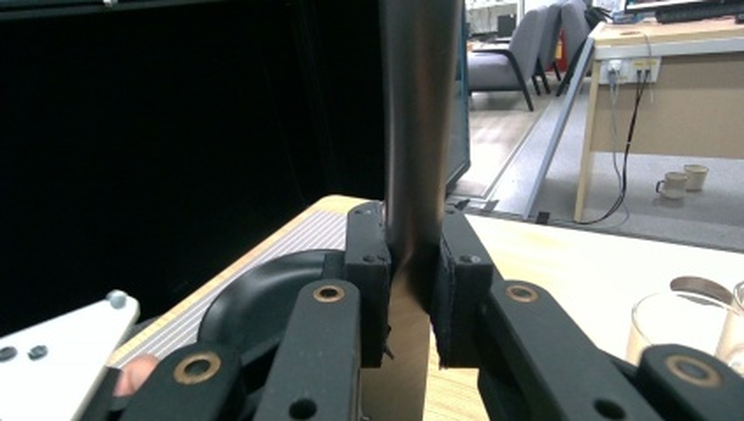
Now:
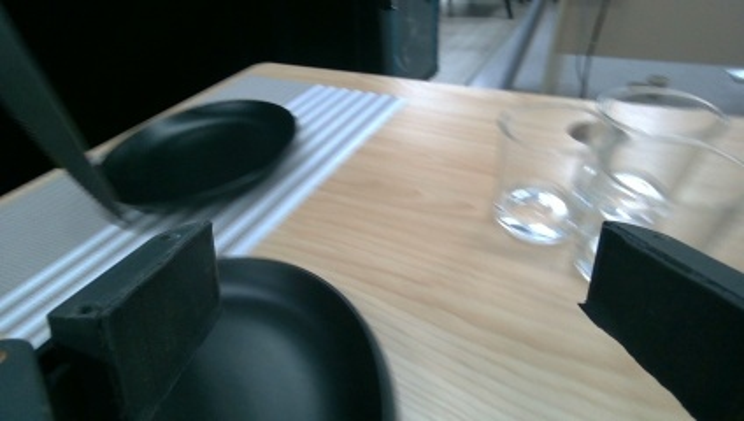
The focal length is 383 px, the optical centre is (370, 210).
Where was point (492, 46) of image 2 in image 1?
[517, 138]
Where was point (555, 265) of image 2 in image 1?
out of view
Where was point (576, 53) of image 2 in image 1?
[611, 151]
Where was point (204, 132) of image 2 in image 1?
[291, 284]
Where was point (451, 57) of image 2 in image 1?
[480, 150]
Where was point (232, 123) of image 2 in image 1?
[317, 274]
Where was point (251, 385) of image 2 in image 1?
out of view
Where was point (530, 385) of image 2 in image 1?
out of view
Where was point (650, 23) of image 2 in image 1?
[683, 123]
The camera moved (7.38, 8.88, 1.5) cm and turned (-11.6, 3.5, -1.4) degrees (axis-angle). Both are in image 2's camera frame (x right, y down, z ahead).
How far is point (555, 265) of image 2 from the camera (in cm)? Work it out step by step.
Same point in image 1: out of view, so can't triangulate
Depth ≈ 27.4 cm
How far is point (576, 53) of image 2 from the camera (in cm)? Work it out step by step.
Same point in image 1: (611, 151)
Lens distortion: small
Without the rotation = (611, 151) rotated by (11.6, -3.5, 1.4) degrees = (593, 78)
Disparity in y = 78 − 53 = 25 px
Pixels from centre = 78 − 210 = -132 px
Depth = (focal length × move down − pixels from centre × move ahead) / disparity = (383 × 8.88 − (-132) × 1.5) / 25 = (3401.04 − (-198)) / 25 = 3599.04 / 25 = 144.0 cm
